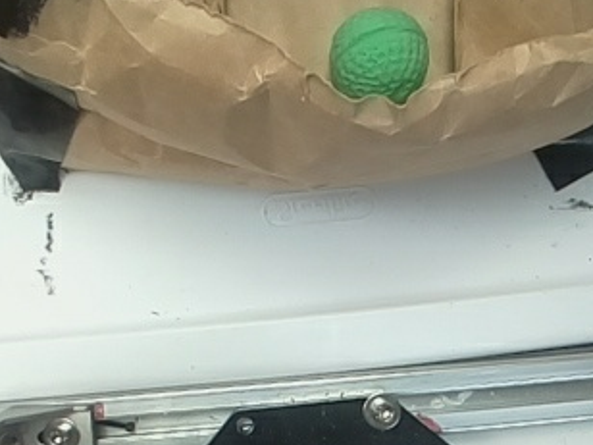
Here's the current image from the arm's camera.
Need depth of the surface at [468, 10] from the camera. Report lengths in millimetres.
288 mm

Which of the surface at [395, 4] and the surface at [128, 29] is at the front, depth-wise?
the surface at [128, 29]

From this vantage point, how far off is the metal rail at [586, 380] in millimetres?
275 mm

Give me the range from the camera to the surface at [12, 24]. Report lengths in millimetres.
166 mm

